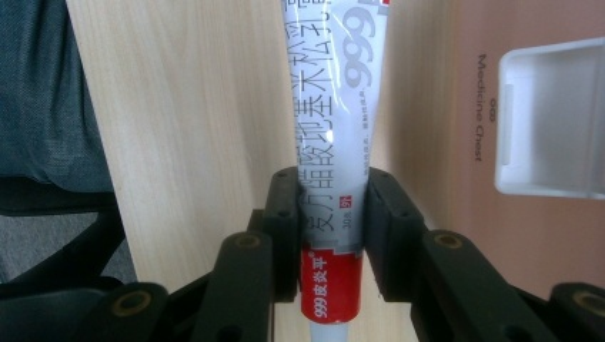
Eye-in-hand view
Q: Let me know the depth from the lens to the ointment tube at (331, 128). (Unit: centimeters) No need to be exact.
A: The camera is 8 cm from the ointment tube at (331, 128).
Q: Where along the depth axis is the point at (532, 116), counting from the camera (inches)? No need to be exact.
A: The point at (532, 116) sits about 4 in away.
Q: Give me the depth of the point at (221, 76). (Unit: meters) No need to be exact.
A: 0.19 m or so.
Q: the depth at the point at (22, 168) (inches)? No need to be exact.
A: 11 in.
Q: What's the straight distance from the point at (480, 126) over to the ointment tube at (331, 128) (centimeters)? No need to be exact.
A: I get 12 cm.
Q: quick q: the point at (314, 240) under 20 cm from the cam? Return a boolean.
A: True
